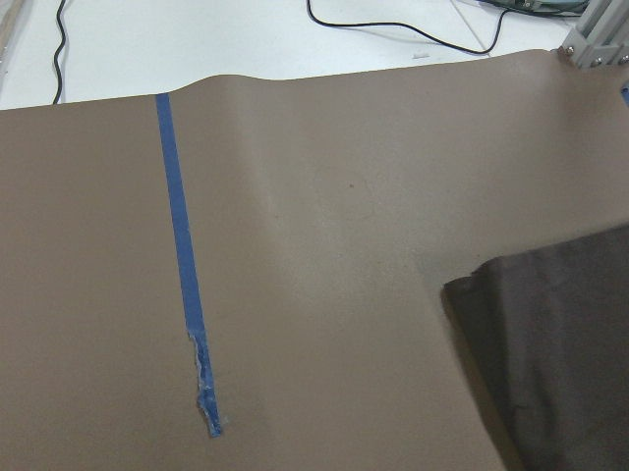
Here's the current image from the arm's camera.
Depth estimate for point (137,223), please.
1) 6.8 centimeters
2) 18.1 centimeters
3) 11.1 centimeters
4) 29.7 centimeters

4

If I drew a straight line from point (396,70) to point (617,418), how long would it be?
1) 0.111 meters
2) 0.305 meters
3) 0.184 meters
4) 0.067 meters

2

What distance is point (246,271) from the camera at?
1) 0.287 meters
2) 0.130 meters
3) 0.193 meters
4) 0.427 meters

1

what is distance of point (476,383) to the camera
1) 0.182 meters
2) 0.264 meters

2

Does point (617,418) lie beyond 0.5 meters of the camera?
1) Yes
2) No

2

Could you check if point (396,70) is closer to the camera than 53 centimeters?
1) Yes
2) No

1

